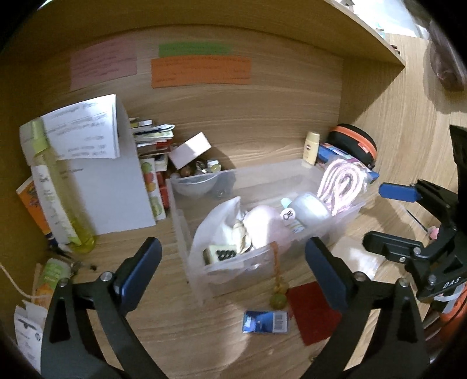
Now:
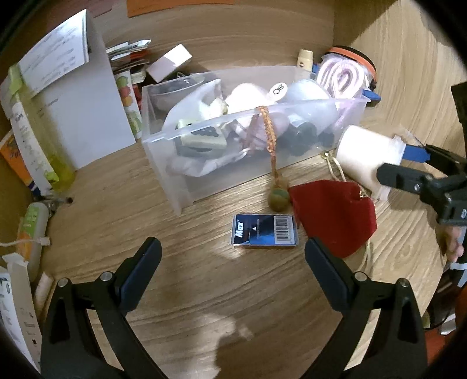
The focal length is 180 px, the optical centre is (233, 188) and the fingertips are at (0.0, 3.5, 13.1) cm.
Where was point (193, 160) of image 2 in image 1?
[218, 276]
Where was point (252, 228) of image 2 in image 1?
[257, 321]
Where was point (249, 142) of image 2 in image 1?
[260, 260]
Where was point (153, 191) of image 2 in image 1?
[177, 282]
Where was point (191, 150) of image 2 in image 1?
[219, 272]
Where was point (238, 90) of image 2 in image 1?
[255, 216]
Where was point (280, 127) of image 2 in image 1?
[285, 247]
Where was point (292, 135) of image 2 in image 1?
[295, 247]
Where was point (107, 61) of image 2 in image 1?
[135, 149]
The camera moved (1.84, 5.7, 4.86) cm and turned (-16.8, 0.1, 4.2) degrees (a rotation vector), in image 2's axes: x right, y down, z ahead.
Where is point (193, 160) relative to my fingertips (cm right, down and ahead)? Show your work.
In image 1: (218, 276)
Lens distortion: too large to triangulate
Estimated depth ≈ 12.3 cm
Right of the camera = (x − centre x) × depth / focal length = (193 − 233) × 12.3 / 180 = -2.7 cm
Down from the camera = (y − centre y) × depth / focal length = (160 − 188) × 12.3 / 180 = -1.9 cm
From the fingertips = (right, down, depth) − fingertips = (-2.7, -1.9, 12.3) − (0.0, 3.5, 13.1) = (-2.7, -5.4, -0.8) cm
Between the fingers? no
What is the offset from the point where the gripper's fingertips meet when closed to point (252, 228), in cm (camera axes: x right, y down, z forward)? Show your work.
In image 1: (257, 321)
Lens distortion: too large to triangulate
Estimated depth ≈ 13.2 cm
Right of the camera = (x − centre x) × depth / focal length = (252 − 233) × 13.2 / 180 = 1.4 cm
Down from the camera = (y − centre y) × depth / focal length = (228 − 188) × 13.2 / 180 = 2.9 cm
From the fingertips = (right, down, depth) − fingertips = (1.4, 2.9, 13.2) − (0.0, 3.5, 13.1) = (1.4, -0.6, 0.1) cm
Between the fingers? yes
